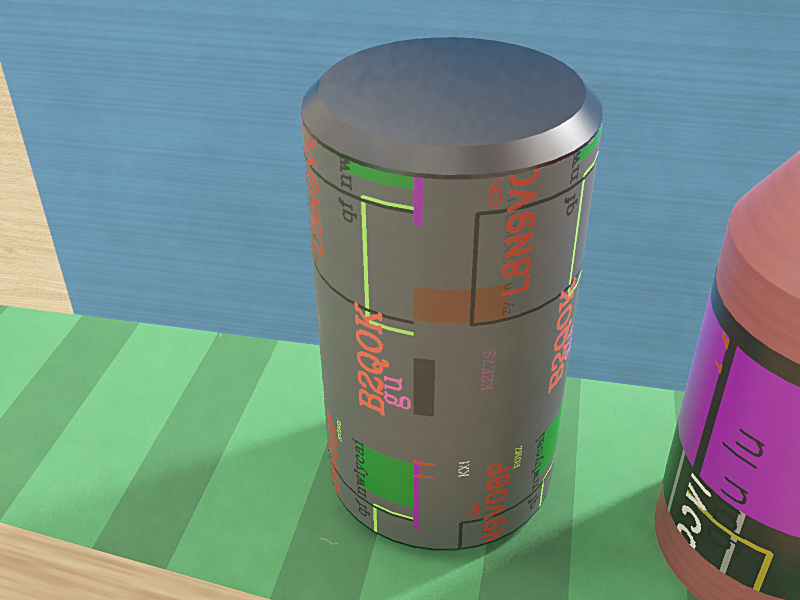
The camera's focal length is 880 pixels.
the surface at column 290, row 162 depth beyond the can seen at column 447, row 278: 390 mm
the surface at column 470, row 473 depth beyond the surface at column 472, row 253: 40 mm
camera range to the surface at column 506, row 85: 191 mm
depth at the surface at column 796, row 361: 175 mm
sensor-to-surface at column 323, row 136 distance: 179 mm
